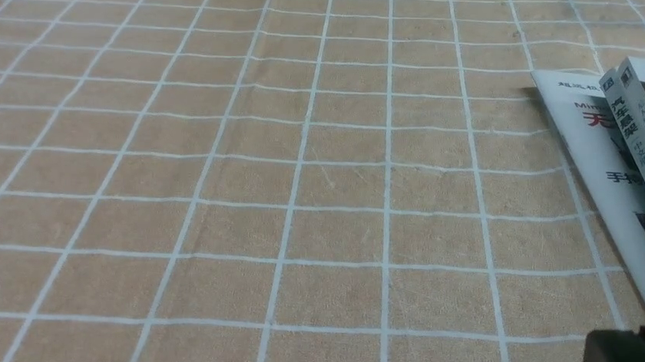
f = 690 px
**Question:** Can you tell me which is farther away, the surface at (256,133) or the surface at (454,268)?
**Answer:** the surface at (256,133)

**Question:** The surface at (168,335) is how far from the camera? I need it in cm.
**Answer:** 30.1 centimetres

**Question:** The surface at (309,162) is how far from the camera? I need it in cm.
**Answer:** 40.3 centimetres

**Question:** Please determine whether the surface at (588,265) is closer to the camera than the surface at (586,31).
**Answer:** yes

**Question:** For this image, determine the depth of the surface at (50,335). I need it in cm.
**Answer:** 30.3 centimetres

